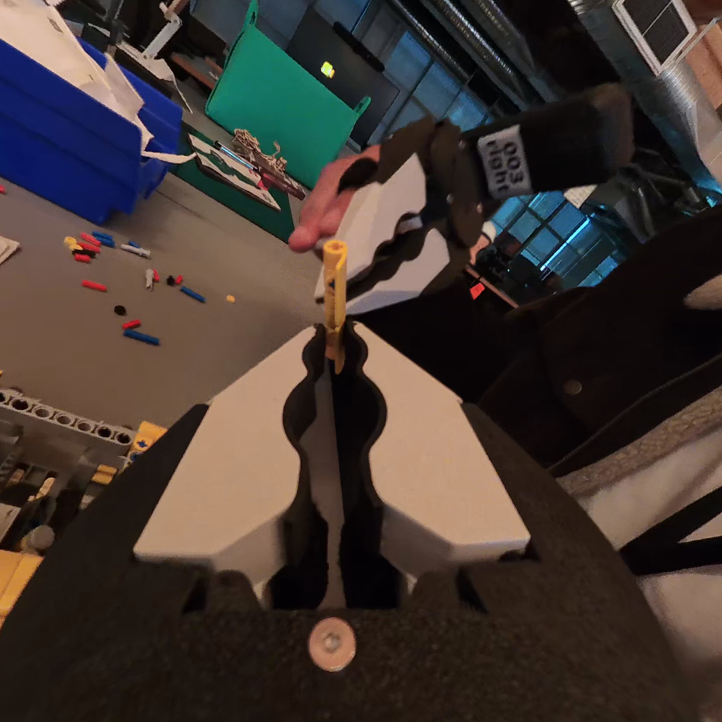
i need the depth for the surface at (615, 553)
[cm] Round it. 7
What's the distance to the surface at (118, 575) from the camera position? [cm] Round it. 6
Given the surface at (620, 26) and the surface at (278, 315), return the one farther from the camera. surface at (620, 26)
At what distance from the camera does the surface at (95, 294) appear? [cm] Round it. 30
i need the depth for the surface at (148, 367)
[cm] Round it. 27
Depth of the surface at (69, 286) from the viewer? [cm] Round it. 28
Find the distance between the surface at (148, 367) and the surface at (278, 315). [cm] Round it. 21
